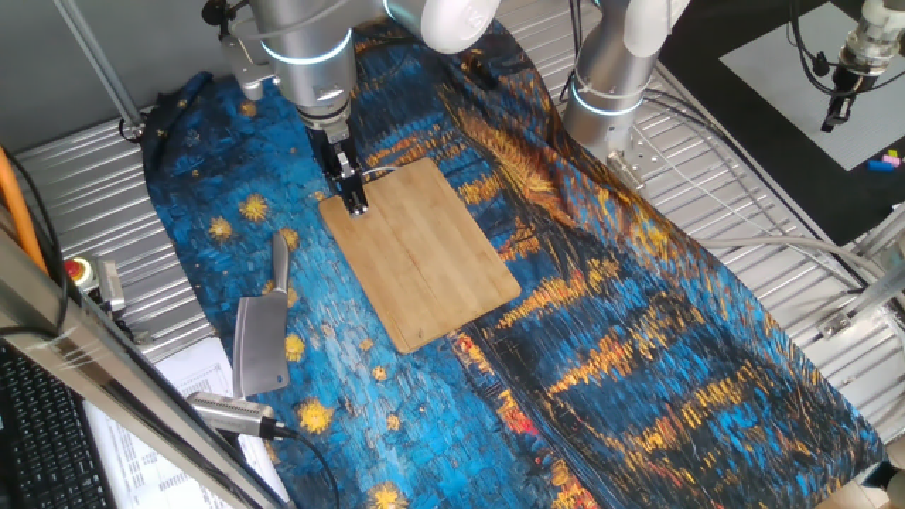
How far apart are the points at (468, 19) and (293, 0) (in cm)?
17.4
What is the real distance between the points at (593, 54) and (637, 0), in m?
0.142
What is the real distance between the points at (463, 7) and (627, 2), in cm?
37.3
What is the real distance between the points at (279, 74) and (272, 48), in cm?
3.9
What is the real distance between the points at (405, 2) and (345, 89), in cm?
15.2
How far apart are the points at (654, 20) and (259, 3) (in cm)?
56.1
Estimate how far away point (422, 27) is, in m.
0.658
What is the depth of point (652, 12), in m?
0.911
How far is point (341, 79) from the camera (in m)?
0.754
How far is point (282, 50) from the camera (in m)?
0.695
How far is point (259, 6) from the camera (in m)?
0.654
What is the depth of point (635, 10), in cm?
90.8
